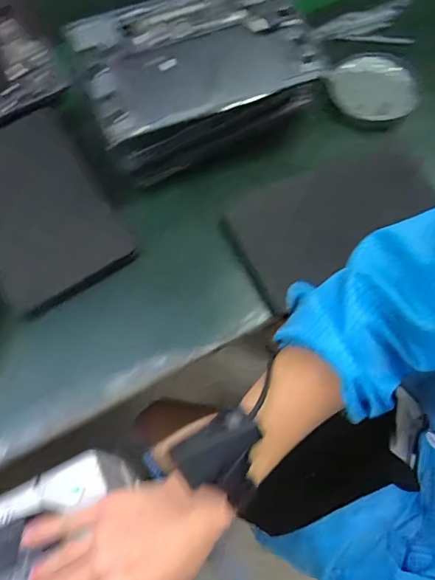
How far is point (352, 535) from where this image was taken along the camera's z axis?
0.565 meters

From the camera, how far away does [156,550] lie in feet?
1.133

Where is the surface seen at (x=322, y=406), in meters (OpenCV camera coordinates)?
(0.089, 0.098, 0.394)

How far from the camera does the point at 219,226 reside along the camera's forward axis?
1.830ft

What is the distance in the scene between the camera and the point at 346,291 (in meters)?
0.384

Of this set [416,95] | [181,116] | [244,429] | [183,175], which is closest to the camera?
[244,429]

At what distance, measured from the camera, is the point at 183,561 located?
0.350 meters

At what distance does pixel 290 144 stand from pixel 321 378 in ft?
1.086

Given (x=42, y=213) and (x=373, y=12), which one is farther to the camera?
(x=373, y=12)

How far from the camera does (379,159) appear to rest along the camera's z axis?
59.1 cm

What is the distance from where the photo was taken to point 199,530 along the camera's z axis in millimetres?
355

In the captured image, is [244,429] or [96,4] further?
[96,4]

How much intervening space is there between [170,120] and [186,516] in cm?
38.5

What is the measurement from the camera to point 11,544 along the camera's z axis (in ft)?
1.328

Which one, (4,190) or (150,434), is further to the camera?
(150,434)

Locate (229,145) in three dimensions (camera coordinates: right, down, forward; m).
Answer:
(0.015, -0.176, 0.566)

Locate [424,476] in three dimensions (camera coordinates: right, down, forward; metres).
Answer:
(0.234, 0.211, 0.526)

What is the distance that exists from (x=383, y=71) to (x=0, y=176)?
523 millimetres

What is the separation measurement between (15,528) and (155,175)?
40.0 cm

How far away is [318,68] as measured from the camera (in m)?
0.531

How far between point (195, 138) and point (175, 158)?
0.037m

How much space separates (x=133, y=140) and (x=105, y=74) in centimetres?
7.6

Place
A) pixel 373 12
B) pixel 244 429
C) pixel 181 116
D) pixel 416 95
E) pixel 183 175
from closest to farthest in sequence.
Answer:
pixel 244 429 → pixel 181 116 → pixel 183 175 → pixel 416 95 → pixel 373 12
